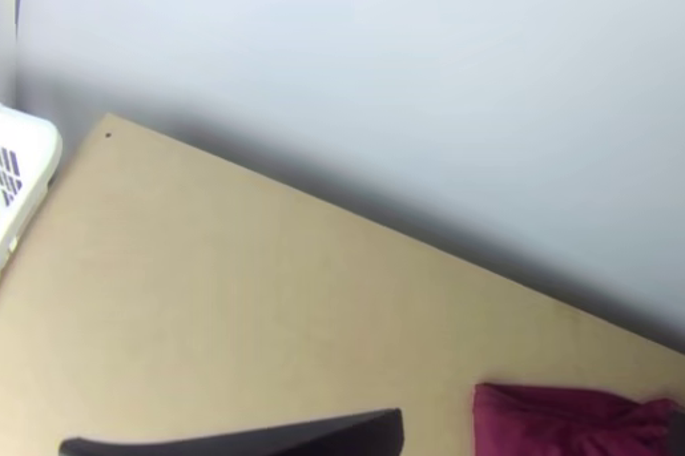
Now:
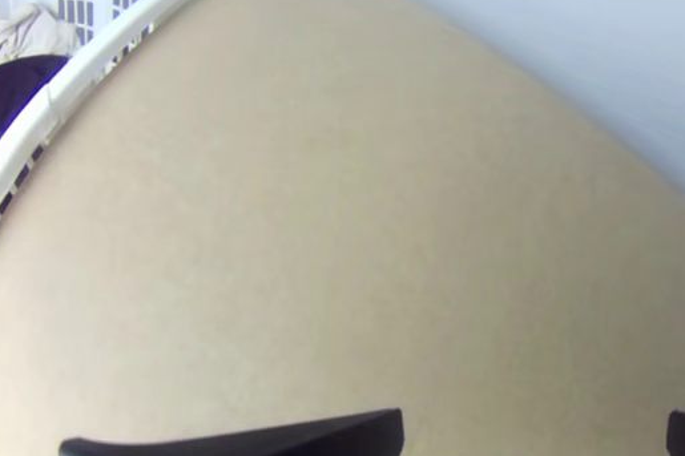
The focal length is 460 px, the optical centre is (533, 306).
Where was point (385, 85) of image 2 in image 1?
[191, 268]
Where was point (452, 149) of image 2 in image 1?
[253, 320]
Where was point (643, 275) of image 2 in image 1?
[467, 395]
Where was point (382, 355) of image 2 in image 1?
out of view
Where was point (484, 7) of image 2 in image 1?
[308, 130]
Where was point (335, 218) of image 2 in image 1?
[159, 412]
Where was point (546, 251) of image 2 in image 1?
[348, 401]
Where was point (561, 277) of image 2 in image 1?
hidden
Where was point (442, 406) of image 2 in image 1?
out of view
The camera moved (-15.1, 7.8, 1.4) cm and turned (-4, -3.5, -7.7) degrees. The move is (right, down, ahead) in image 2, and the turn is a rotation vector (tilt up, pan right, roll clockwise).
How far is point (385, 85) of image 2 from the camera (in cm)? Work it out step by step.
Same point in image 1: (191, 268)
Lens distortion: too large to triangulate
Estimated depth ~ 31.2 cm
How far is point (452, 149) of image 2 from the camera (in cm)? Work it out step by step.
Same point in image 1: (253, 320)
Lens distortion: too large to triangulate
Estimated depth ~ 33.2 cm
